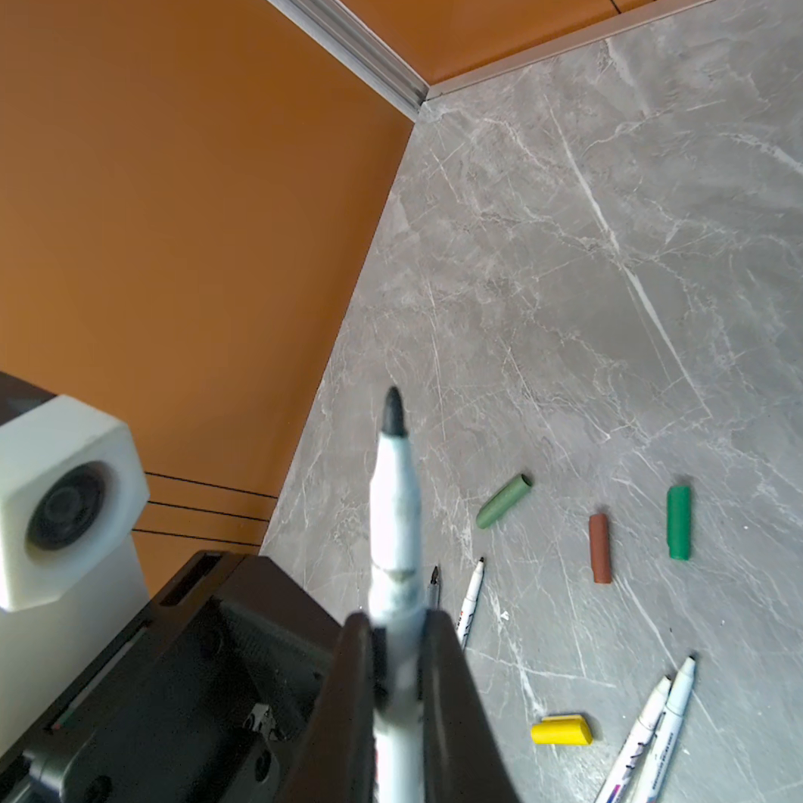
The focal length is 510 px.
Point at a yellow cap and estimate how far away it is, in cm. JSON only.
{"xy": [555, 731], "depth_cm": 33.2}
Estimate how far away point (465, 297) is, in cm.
54.5
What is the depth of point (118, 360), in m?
0.632
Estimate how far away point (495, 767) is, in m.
0.060
